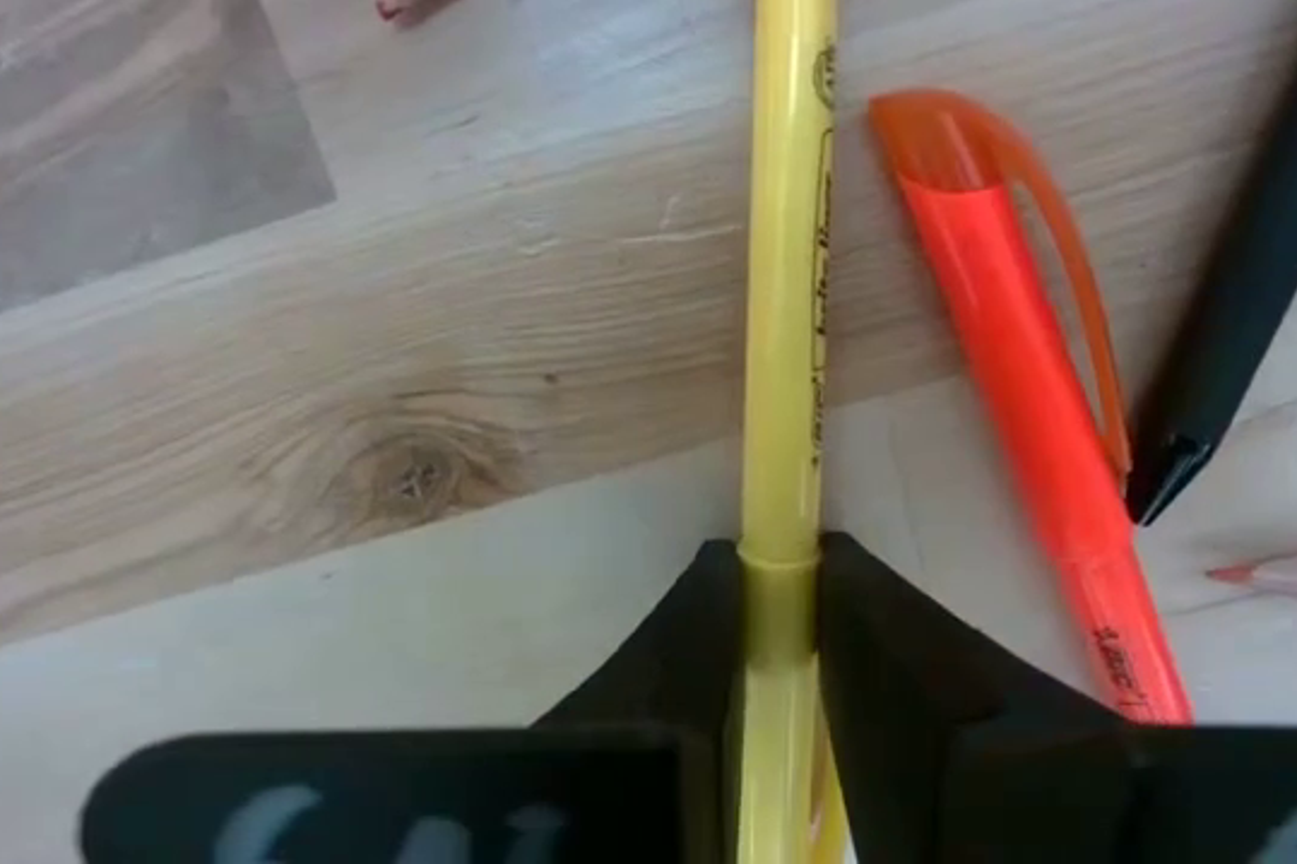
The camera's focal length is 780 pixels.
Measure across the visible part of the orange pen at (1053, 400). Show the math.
True size ≈ 1.7 cm
Edge pixels: (995, 424), (1114, 377)
Size in pixels = √((1114 − 995)² + (424 − 377)²) = 128 px
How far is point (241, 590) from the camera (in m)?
0.108
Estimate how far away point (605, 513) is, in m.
0.104
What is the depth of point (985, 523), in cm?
10.4
